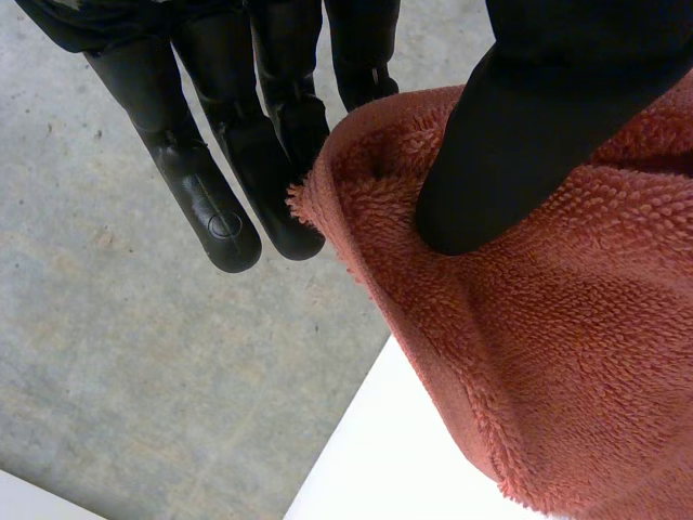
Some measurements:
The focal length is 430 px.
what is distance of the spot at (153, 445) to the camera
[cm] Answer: 58.3 cm
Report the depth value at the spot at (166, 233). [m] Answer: 0.580 m
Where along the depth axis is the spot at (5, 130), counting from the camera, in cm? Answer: 54.5 cm
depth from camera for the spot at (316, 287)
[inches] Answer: 24.3 in
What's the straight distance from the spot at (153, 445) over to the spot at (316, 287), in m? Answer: 0.314 m
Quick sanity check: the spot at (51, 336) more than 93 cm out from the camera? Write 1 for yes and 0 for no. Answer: 0
